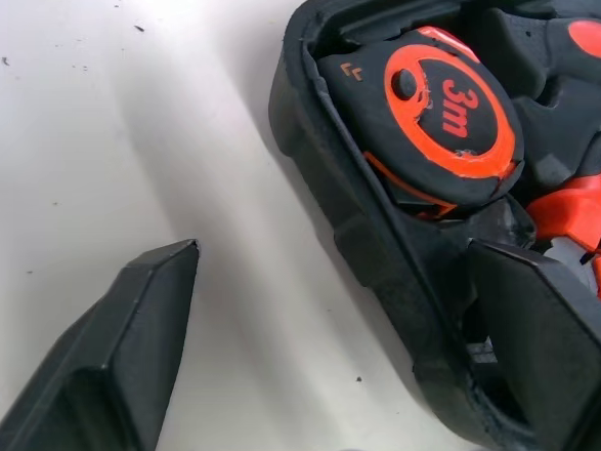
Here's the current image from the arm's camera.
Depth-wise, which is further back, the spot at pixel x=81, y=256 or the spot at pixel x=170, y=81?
spot at pixel x=170, y=81
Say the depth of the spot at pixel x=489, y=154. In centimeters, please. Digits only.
10.7
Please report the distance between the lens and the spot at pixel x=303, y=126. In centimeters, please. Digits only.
9.8
